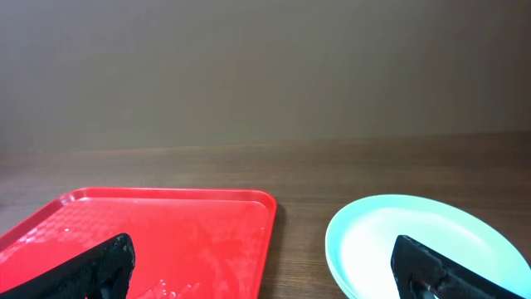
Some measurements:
Distance between end-effector fingertips and the plate at pixel <380, 217>? Answer in centimeters. Reply in plain English. Answer: About 29.2 cm from the plate at pixel <380, 217>.
lateral offset of the tray at pixel <197, 229> from the gripper fingers? Answer in centimeters. Reply in plain English. Answer: Should be 9.4 cm to the left.
how far forward along the gripper's axis is the tray at pixel <197, 229> relative to the finger tips
Answer in centimeters. Reply in plain English. Answer: Roughly 22.6 cm.
